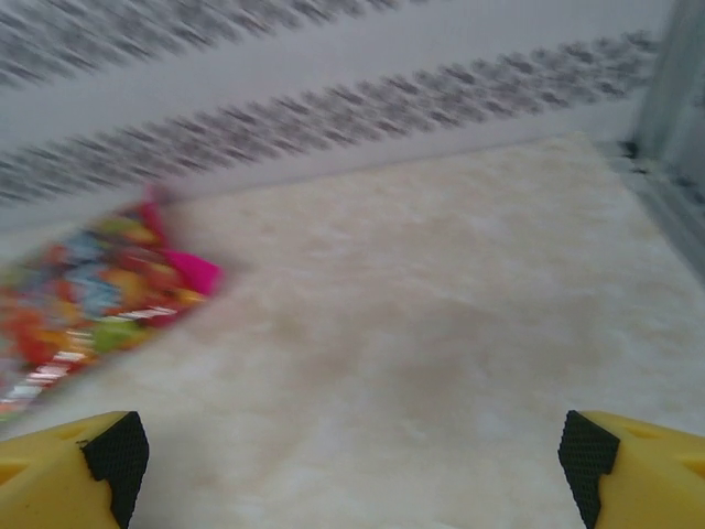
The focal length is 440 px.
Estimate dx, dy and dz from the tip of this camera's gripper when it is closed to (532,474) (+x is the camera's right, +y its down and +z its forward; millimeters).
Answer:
(112, 93, 175)

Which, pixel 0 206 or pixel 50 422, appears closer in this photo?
pixel 50 422

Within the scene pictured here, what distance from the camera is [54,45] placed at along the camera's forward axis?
41.7 cm

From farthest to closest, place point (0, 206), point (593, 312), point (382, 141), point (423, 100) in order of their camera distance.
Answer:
1. point (0, 206)
2. point (382, 141)
3. point (423, 100)
4. point (593, 312)

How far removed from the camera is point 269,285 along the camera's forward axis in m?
0.418

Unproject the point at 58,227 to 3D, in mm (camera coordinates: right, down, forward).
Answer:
(-378, -54, 552)

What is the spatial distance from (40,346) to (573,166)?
53.4 centimetres

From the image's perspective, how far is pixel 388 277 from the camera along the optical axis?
0.400 meters

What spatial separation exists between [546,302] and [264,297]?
248mm

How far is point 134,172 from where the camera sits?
52.2 cm

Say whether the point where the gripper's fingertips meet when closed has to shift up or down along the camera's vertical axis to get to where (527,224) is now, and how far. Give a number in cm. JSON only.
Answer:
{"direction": "up", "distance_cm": 7.9}

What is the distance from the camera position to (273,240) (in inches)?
18.21

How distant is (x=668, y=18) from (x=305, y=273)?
1.408ft

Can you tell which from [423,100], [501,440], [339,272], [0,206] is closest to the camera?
[501,440]

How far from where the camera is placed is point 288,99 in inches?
18.28

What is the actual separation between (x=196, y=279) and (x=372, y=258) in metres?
0.166

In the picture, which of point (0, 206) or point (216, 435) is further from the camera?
point (0, 206)

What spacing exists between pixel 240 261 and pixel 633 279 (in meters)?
0.360

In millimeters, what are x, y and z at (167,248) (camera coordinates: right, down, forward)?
(-181, -20, 424)

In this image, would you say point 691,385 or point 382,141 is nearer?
point 691,385

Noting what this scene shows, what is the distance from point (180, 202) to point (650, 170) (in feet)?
1.807

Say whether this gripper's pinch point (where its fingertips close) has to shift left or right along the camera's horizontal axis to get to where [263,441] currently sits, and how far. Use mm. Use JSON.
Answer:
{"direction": "left", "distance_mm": 65}

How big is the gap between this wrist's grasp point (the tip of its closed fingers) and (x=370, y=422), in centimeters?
22.9

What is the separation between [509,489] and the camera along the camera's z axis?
0.265 m

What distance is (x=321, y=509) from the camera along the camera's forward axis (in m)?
0.276

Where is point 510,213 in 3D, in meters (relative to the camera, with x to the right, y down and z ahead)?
(0.157, -0.056, 0.430)

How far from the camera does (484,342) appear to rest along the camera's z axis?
33.8 centimetres
